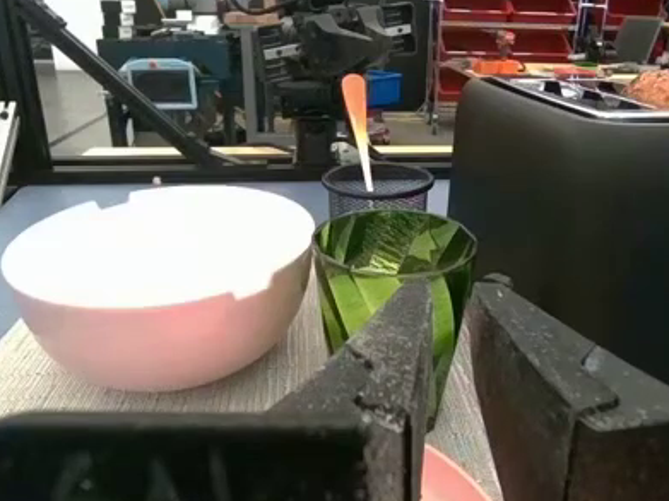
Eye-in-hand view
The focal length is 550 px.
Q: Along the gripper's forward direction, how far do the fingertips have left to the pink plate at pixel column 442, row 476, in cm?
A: 10.0 cm
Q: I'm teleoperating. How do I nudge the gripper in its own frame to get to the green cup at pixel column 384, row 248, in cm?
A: Left: 1.6 cm, down: 9.0 cm, forward: 21.2 cm
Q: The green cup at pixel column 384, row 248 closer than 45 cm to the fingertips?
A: Yes
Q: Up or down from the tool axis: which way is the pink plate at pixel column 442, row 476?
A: Down
